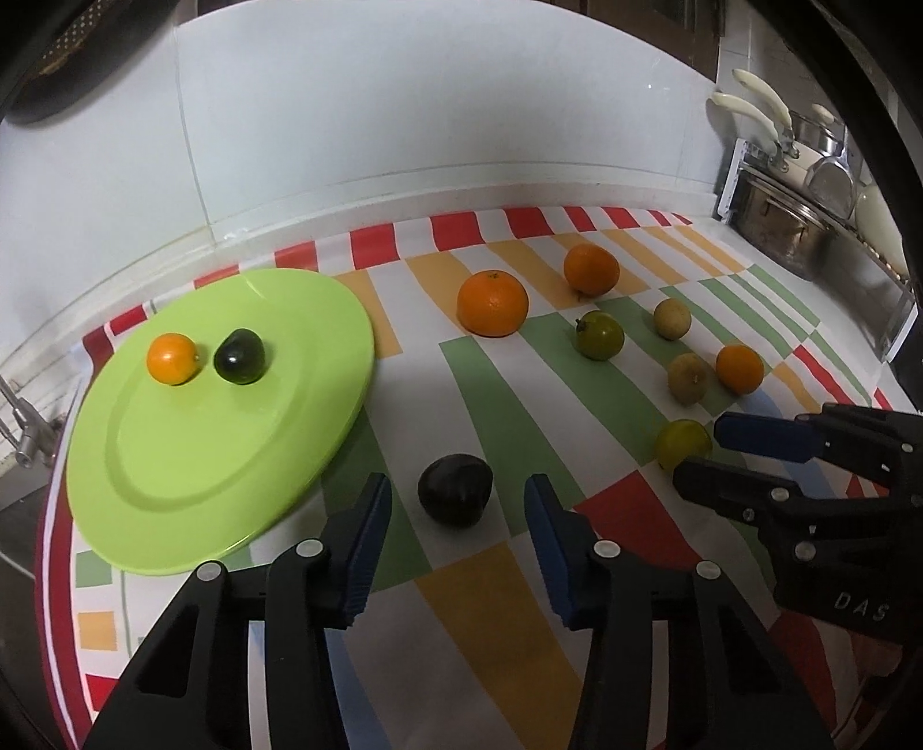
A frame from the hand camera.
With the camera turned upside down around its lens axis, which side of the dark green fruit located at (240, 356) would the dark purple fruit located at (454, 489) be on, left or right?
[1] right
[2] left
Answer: 2
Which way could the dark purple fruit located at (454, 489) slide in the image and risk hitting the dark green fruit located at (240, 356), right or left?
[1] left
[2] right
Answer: 1
